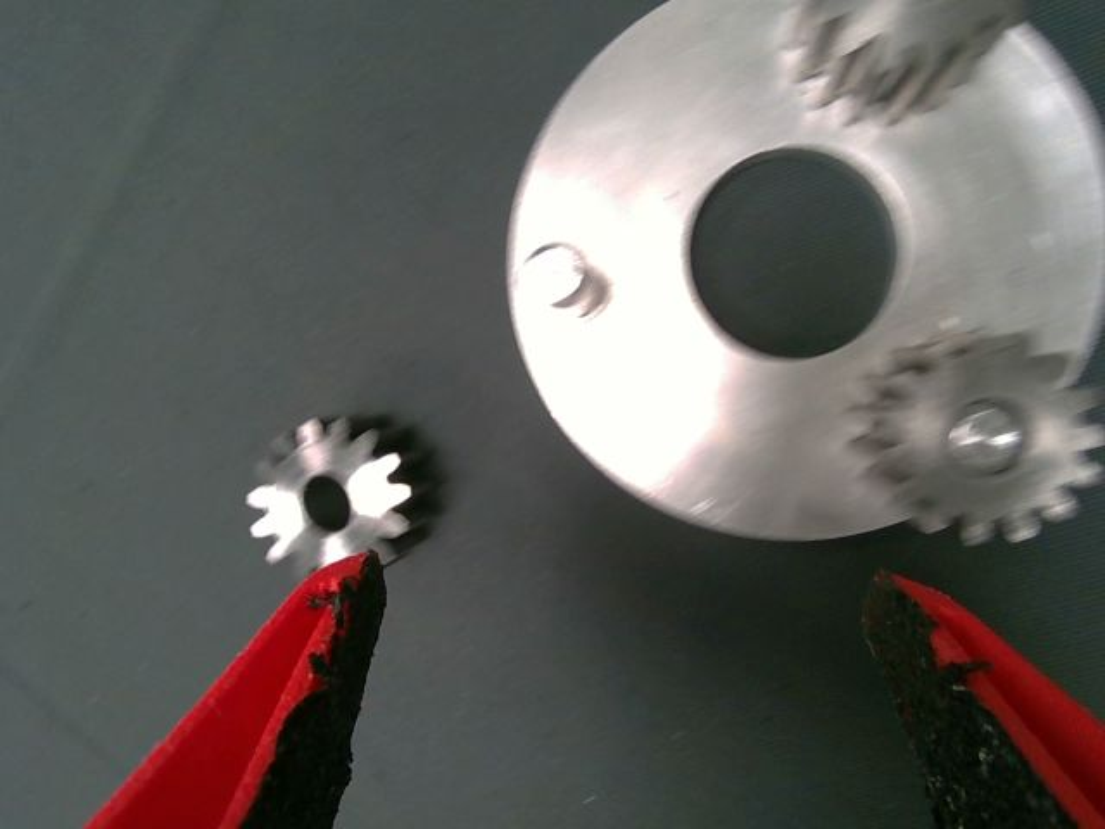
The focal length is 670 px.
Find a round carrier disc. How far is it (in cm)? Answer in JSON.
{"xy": [731, 436], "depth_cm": 16.0}
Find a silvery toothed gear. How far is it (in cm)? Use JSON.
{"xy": [328, 496], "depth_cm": 16.9}
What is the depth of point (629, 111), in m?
0.158
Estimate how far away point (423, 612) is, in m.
0.184
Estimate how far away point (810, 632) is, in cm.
16.7
